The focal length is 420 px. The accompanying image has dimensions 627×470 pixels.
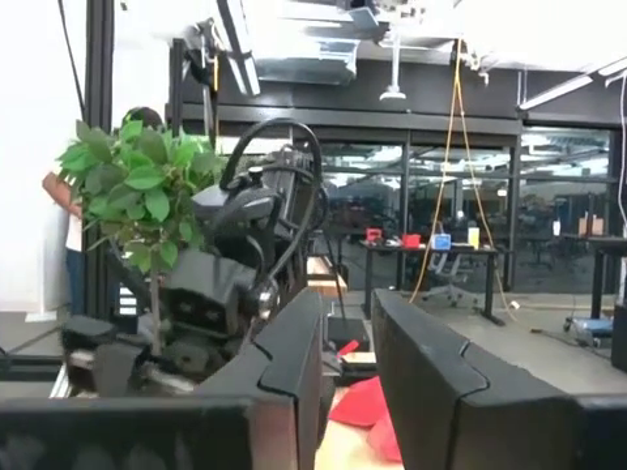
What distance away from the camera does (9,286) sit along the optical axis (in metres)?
3.58

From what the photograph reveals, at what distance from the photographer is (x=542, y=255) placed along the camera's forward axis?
16.546 feet

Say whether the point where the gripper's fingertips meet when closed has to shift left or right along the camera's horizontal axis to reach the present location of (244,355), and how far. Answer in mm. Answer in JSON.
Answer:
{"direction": "left", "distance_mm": 22}

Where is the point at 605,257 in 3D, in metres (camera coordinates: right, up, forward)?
(2.790, -0.219, 4.032)

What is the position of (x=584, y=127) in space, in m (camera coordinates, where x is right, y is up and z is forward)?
(3.251, 1.291, 5.056)

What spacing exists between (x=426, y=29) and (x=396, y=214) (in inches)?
78.26

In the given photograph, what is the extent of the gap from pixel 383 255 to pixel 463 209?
110.9cm

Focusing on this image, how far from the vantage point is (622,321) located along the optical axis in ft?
10.69

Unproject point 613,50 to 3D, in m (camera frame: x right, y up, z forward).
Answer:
(3.190, 1.964, 4.469)

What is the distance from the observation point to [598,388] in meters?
2.87

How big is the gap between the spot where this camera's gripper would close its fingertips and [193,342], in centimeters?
20.5

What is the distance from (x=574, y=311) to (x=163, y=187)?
5.42 meters

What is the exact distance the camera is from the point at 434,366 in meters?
0.07

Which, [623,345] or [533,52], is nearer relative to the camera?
[623,345]

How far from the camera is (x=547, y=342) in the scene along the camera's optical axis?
3.84m

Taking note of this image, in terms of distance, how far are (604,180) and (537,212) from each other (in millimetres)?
893

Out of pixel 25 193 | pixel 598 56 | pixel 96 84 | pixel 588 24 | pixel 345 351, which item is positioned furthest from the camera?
pixel 598 56

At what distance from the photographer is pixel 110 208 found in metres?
0.48

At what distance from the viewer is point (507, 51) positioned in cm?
463.8

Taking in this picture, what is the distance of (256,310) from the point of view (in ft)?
0.96

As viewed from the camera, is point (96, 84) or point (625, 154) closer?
point (96, 84)

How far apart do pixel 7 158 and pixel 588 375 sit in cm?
490.9

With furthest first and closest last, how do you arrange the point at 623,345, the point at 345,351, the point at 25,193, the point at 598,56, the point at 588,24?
the point at 598,56, the point at 588,24, the point at 25,193, the point at 623,345, the point at 345,351

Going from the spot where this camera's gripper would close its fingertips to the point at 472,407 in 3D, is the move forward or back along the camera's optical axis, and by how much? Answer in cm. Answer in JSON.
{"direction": "back", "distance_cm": 5.1}

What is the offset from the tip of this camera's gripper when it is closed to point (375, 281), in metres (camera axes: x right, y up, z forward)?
(0.706, -0.518, 4.833)

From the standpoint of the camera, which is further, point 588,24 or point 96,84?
point 588,24

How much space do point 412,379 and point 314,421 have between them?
0.066 ft
